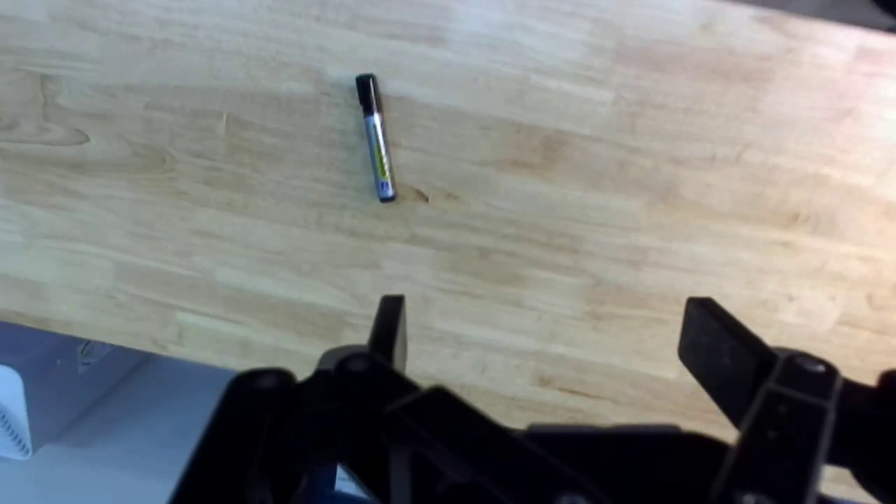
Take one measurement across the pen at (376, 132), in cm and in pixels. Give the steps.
Physical size ≈ 12.5 cm
Endpoints: (365, 73), (389, 200)
Size in the image = √((389 - 365)² + (200 - 73)²) = 129 px
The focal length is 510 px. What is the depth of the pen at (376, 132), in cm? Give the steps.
Distance = focal length · physical size / size in the image = 510 · 12.5 / 129 = 49.4 cm
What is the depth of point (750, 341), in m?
0.13
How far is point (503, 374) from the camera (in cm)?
62.1
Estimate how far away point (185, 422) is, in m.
1.23
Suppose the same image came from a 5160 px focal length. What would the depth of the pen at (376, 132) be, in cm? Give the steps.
Distance = focal length · physical size / size in the image = 5160 · 12.5 / 129 = 500.0 cm
